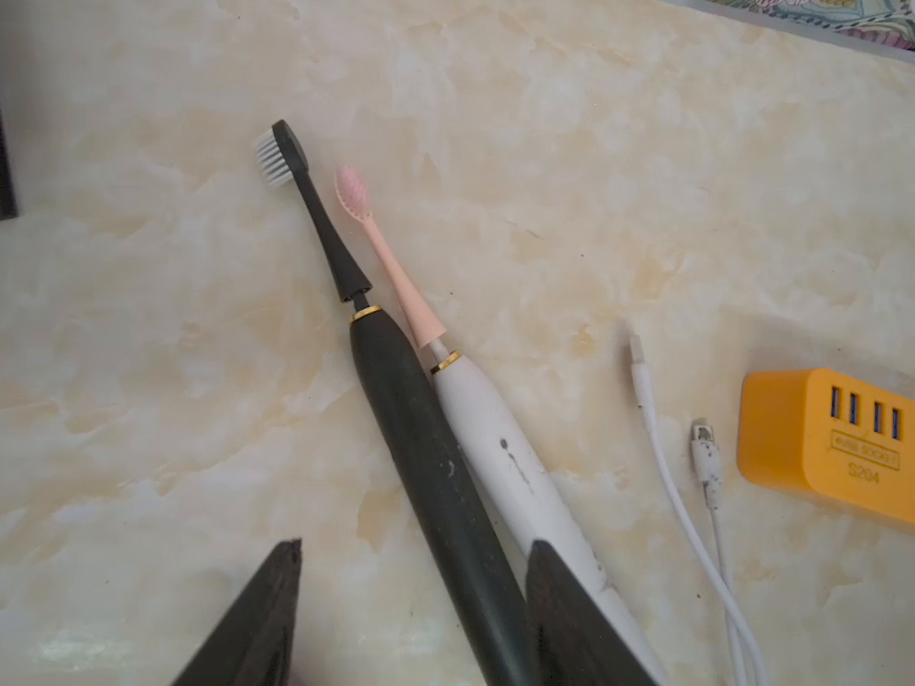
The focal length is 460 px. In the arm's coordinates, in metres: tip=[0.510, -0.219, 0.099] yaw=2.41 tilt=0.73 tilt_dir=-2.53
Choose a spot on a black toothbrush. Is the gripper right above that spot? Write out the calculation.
Black toothbrush: pixel (419, 451)
Spot straight below the gripper: (370, 505)
Gap right in the image: about 0.015 m
Gap up in the image: about 0.020 m
Image right, in the arm's axes = (cos(yaw), sin(yaw)) = (cos(2.41), sin(2.41)) = (-0.744, 0.668)
Image up, in the arm's axes = (-sin(yaw), cos(yaw)) = (-0.668, -0.744)
Move = gap right * image right + gap up * image up = 0.015 * (-0.744, 0.668) + 0.020 * (-0.668, -0.744) = (-0.025, -0.005) m
New position = tip + move = (0.510, -0.219) + (-0.025, -0.005) = (0.485, -0.224) m
Length of the move = sqrt((-0.025)^2 + (-0.005)^2) = 0.025 m
Lined up (within 0.02 m)? 0.025 >= 0.02, so no
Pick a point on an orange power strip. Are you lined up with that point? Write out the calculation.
Orange power strip: pixel (871, 451)
Spot straight below the gripper: (370, 505)
Gap right in the image: about 0.202 m
Gap up in the image: about 0.019 m
Image right, in the arm's axes = (cos(yaw), sin(yaw)) = (cos(2.41), sin(2.41)) = (-0.744, 0.668)
Image up, in the arm's axes = (-sin(yaw), cos(yaw)) = (-0.668, -0.744)
Move = gap right * image right + gap up * image up = 0.202 * (-0.744, 0.668) + 0.019 * (-0.668, -0.744) = (-0.163, 0.121) m
New position = tip + move = (0.510, -0.219) + (-0.163, 0.121) = (0.347, -0.098) m
Length of the move = sqrt((-0.163)^2 + 0.121^2) = 0.203 m
Lined up (within 0.02 m)? 0.203 >= 0.02, so no
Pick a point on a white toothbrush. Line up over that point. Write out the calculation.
White toothbrush: pixel (503, 457)
Spot straight below the gripper: (370, 505)
Gap right in the image: about 0.046 m
Gap up in the image: about 0.018 m
Image right, in the arm's axes = (cos(yaw), sin(yaw)) = (cos(2.41), sin(2.41)) = (-0.744, 0.668)
Image up, in the arm's axes = (-sin(yaw), cos(yaw)) = (-0.668, -0.744)
Move = gap right * image right + gap up * image up = 0.046 * (-0.744, 0.668) + 0.018 * (-0.668, -0.744) = (-0.046, 0.017) m
New position = tip + move = (0.510, -0.219) + (-0.046, 0.017) = (0.464, -0.202) m
Length of the move = sqrt((-0.046)^2 + 0.017^2) = 0.049 m
Lined up already (within 0.02 m)? 0.049 >= 0.02, so no
